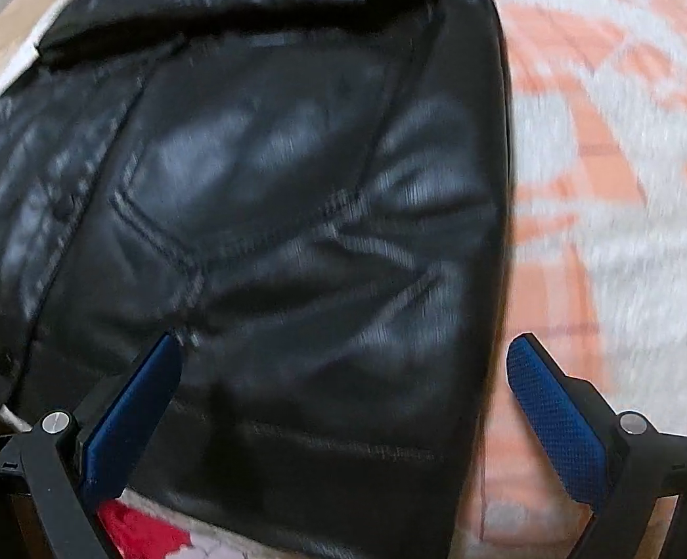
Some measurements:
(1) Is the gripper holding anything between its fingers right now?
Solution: No, the gripper's fingers are open with nothing gripped between them.
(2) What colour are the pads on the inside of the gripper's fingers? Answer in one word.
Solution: Blue
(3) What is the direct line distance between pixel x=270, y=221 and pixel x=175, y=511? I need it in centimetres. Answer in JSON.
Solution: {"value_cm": 11.6}
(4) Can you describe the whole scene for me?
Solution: A shiny black leather-like garment with stitched seams lies on a patterned orange and whitish fabric. The open gripper reaches in from the bottom of the view, with one finger on each side, and a bit of red and pale material shows near the lower left.
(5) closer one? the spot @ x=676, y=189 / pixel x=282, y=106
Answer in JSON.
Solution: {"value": "spot @ x=676, y=189"}
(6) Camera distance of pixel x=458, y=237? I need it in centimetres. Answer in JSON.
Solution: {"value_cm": 12.9}
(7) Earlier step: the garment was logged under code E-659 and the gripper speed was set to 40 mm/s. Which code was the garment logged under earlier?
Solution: The garment was logged under code E-659.
